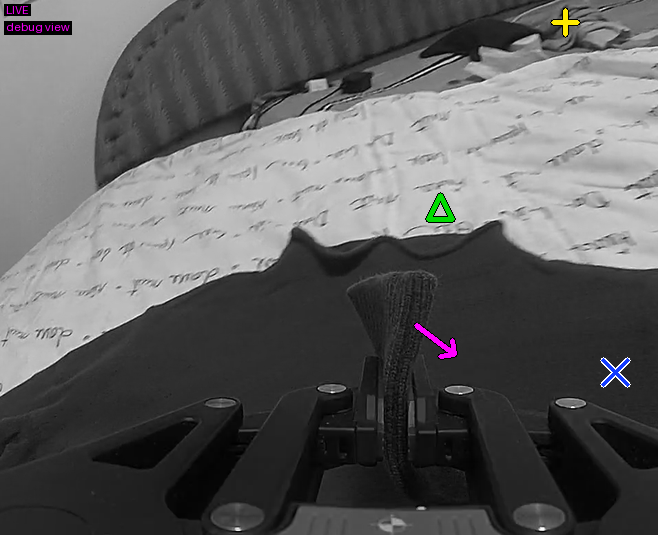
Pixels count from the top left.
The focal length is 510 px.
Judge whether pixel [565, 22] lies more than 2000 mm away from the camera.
nope
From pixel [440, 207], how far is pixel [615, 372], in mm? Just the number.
228
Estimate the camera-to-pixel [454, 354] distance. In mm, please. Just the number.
255
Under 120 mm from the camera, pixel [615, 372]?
nope
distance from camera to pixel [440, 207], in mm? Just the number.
407
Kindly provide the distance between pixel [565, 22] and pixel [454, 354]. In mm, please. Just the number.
1032
